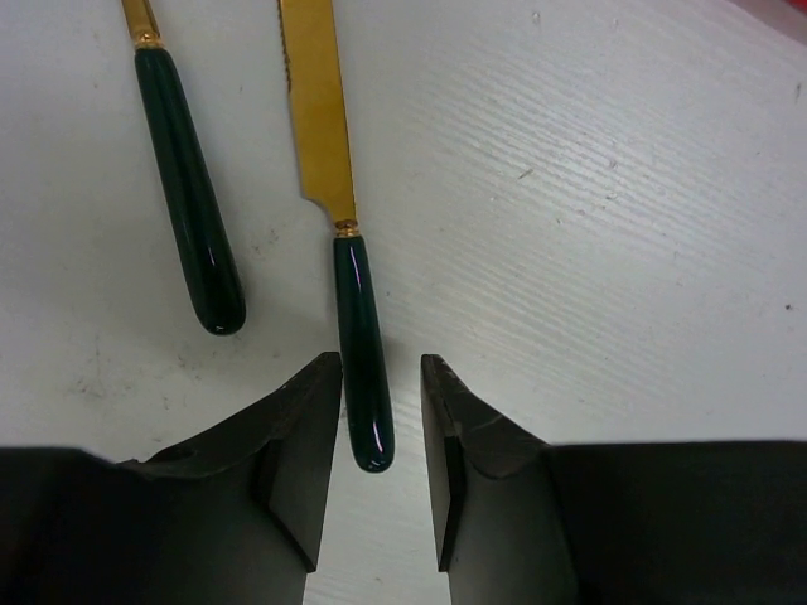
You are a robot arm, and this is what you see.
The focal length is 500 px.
Input: How far away along the pointing direction is the fork from the gripper fingertips?
Output: 31 millimeters
Input: how much further does the gripper need to advance to be level with the gold-bladed knife
Output: 41 millimeters
Input: I'm aiming for the gold-bladed knife: left or right from here?
Output: left
Input: With a tolerance of 45 millimeters, is the gripper pointed at the fork? (yes/no)
Output: no
